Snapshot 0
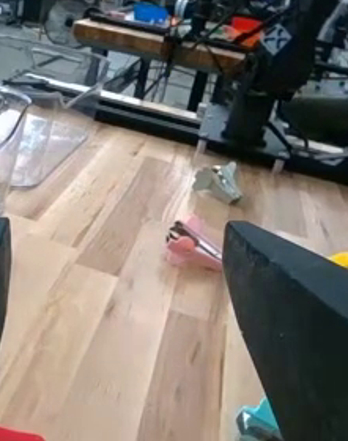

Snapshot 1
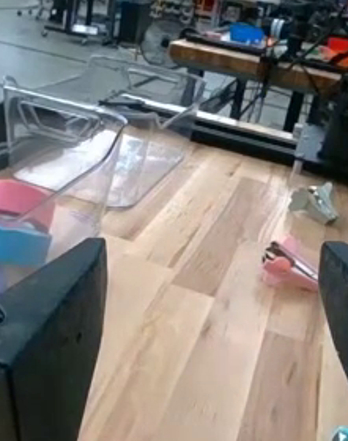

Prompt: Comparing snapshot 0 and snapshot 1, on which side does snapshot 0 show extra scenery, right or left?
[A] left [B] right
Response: B

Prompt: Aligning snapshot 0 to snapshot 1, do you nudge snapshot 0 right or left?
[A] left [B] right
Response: B

